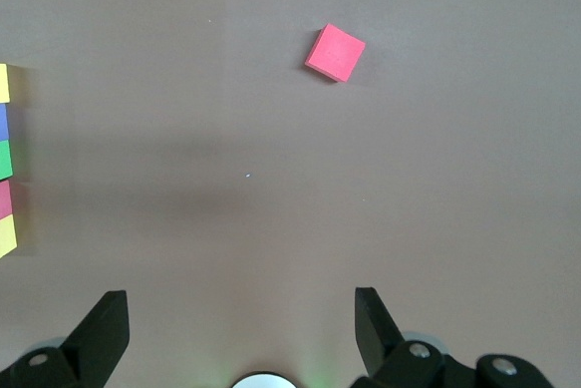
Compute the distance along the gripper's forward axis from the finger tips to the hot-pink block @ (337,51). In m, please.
0.40 m
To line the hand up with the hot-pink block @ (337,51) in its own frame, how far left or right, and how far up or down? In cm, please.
11 cm to the right, 16 cm up
